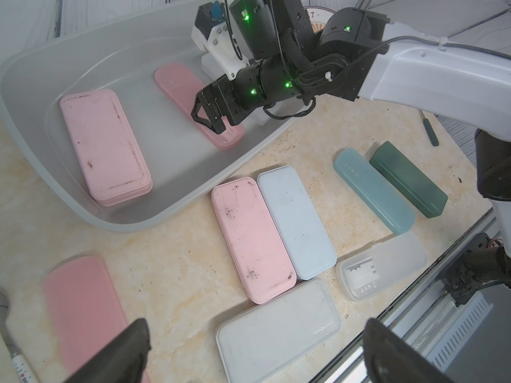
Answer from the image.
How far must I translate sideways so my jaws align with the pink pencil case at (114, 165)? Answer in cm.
left by 21.3
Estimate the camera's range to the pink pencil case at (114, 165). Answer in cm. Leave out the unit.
34.5
